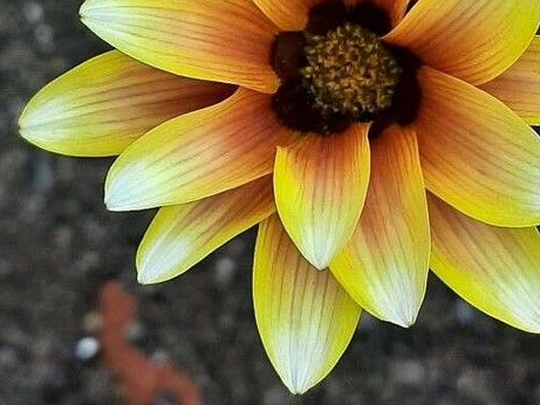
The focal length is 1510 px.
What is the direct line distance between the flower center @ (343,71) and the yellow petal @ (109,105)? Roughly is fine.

Just about 3 cm.

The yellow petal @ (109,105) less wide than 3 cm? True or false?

true

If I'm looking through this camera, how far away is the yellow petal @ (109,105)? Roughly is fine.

The camera is 17 cm from the yellow petal @ (109,105).

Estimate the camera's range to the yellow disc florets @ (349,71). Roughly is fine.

Looks like 18 cm.

